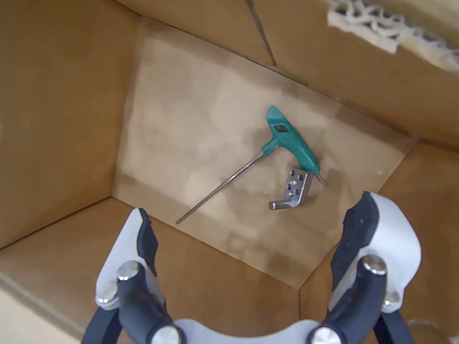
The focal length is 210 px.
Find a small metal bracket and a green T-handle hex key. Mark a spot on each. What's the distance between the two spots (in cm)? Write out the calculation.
Small metal bracket: at (295, 189), depth ≈ 21.2 cm
Green T-handle hex key: at (290, 142), depth ≈ 19.8 cm
Offset in the image plane ≈ 4.4 cm
Depth offset = 21.2 − 19.8 = 1.4 cm
Straight-line distance = √(offset in the image plane² + depth offset²) = √(4.4² + 1.4²) = 4.6 cm
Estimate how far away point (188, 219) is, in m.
0.269
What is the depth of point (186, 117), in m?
0.222
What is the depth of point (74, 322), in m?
0.146
